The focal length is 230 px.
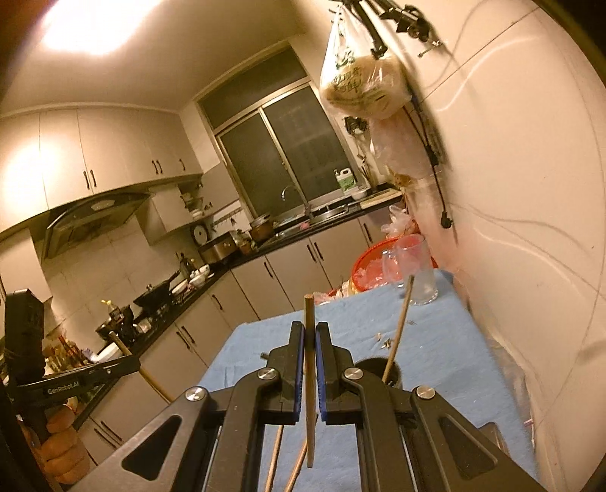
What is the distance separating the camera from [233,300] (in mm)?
1768

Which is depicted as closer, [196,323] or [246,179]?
[196,323]

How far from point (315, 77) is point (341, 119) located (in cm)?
49.8

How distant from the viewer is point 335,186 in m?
2.063

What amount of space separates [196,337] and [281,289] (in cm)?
77.8

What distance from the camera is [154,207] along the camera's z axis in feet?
5.059

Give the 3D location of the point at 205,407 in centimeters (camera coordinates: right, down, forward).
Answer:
(-3.3, 4.6, 6.1)

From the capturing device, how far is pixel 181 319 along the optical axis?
4.083 feet

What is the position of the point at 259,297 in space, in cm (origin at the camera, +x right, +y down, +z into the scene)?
(-39.2, 25.3, 191.9)

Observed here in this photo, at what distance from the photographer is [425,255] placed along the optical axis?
45.9 centimetres

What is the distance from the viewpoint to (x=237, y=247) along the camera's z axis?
6.171 ft

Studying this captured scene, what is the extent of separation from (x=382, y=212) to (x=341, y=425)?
135.0 centimetres

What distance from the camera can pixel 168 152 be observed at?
5.497 ft

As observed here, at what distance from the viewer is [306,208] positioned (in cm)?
194.4

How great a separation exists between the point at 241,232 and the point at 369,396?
7.207 ft

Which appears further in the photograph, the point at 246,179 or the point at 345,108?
the point at 246,179

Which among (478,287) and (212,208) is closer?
(478,287)

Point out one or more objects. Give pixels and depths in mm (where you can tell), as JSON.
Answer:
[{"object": "holder", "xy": [378, 368]}, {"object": "pale wooden chopstick", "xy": [308, 313], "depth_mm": 118}]
